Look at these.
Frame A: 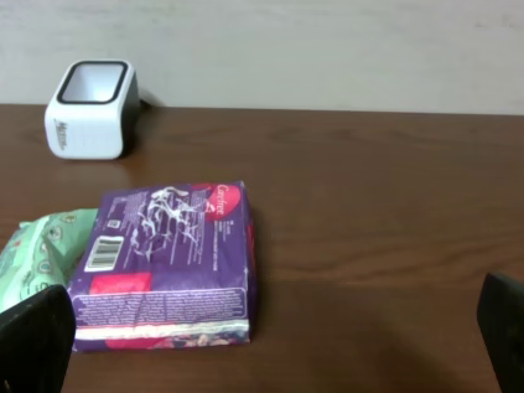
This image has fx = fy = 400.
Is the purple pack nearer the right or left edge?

Left

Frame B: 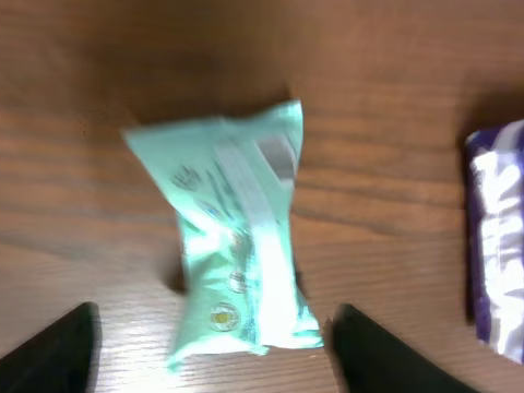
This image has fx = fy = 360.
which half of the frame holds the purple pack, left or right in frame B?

Right

